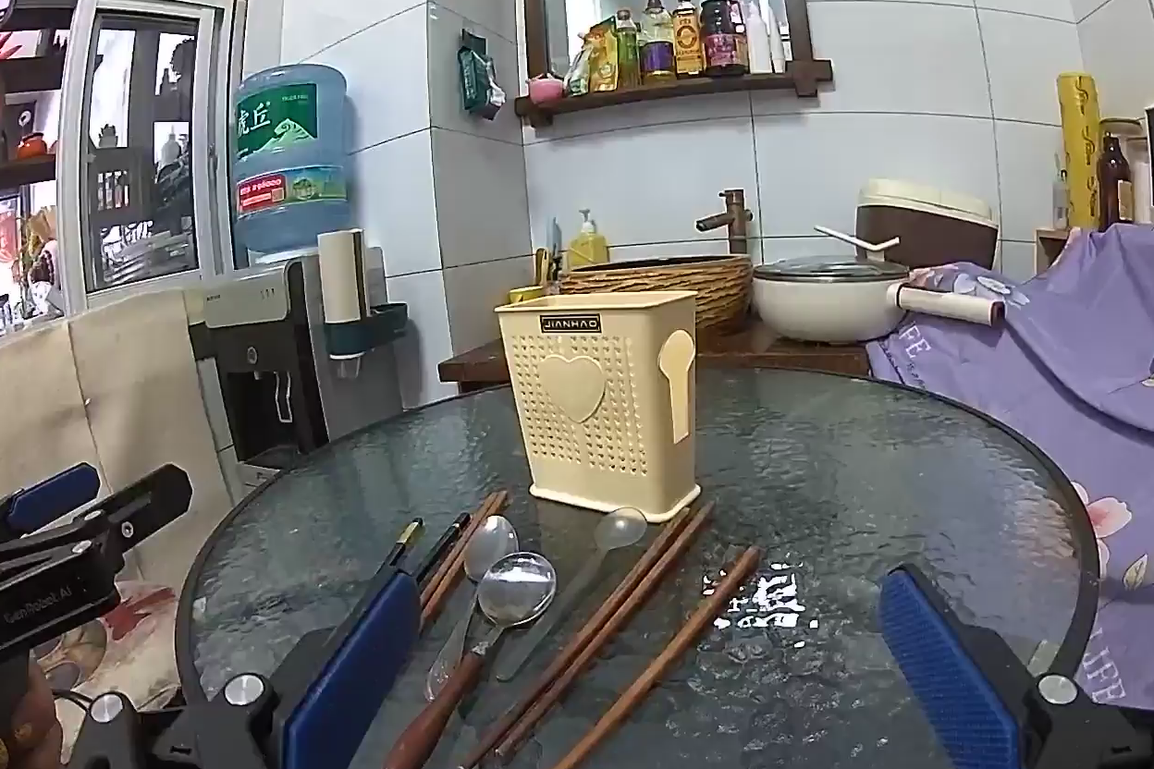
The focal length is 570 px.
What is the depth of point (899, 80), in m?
1.092
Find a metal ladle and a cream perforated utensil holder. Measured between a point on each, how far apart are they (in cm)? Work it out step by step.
Metal ladle: pixel (516, 589), depth ~ 30.2 cm
Cream perforated utensil holder: pixel (598, 368), depth ~ 38.8 cm
Difference in the image plane ~ 13.5 cm
Depth difference = 38.8 - 30.2 = 8.6 cm
Straight-line distance = sqrt(difference in the image plane**2 + depth difference**2) = sqrt(13.5**2 + 8.6**2) = 16.0 cm
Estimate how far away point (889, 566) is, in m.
0.319
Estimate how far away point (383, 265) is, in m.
1.125
